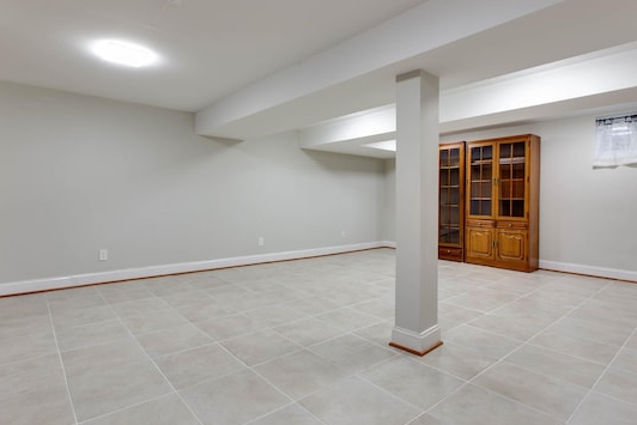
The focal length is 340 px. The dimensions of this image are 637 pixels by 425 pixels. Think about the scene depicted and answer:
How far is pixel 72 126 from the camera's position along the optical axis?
3.98 metres

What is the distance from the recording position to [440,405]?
197cm

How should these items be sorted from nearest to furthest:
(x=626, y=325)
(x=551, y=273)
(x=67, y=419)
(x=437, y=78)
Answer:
(x=67, y=419)
(x=437, y=78)
(x=626, y=325)
(x=551, y=273)

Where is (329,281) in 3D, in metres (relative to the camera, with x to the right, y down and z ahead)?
(0.14, 0.93, 4.69)

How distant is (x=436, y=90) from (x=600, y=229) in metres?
4.12

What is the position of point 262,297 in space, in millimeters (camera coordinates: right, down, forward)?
(-642, 958, 3905)

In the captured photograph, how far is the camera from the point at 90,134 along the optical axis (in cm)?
412

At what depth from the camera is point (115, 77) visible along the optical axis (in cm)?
346

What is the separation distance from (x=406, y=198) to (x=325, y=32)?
1415 mm

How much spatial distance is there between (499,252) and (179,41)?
5.41 metres

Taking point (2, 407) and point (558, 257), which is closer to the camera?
point (2, 407)

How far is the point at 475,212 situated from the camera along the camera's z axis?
6.05 metres

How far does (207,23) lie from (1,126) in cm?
296

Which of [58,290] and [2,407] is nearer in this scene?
[2,407]

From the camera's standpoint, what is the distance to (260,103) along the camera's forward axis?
369cm

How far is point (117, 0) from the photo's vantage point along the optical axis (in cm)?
210

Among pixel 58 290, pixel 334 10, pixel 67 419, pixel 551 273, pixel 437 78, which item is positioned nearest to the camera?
pixel 67 419

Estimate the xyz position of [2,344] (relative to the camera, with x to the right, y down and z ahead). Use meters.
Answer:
(-2.41, 1.00, 2.50)

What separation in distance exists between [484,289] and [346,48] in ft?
11.0

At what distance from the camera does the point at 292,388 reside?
2.09 meters

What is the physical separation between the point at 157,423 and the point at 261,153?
4.64m

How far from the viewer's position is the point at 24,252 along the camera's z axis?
373cm

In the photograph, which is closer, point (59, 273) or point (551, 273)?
point (59, 273)
